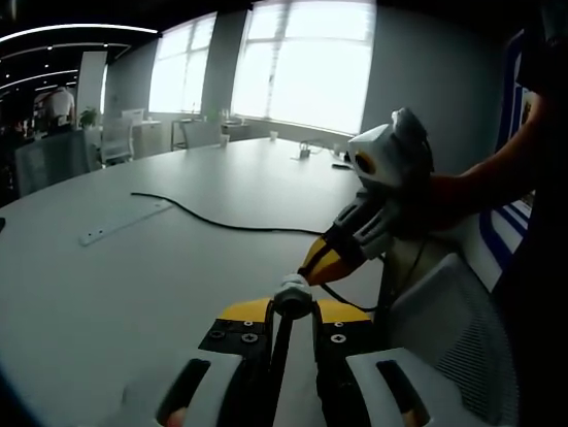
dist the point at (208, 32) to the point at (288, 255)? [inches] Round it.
The distance is about 163 inches.
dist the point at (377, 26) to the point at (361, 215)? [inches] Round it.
The distance is about 109 inches.
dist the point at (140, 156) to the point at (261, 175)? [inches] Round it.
The distance is about 122 inches.
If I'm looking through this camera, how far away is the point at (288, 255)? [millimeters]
Its depth is about 463 millimeters.
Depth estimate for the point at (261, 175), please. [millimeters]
About 940 millimeters.
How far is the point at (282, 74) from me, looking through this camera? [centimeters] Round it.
The depth is 246 centimeters.
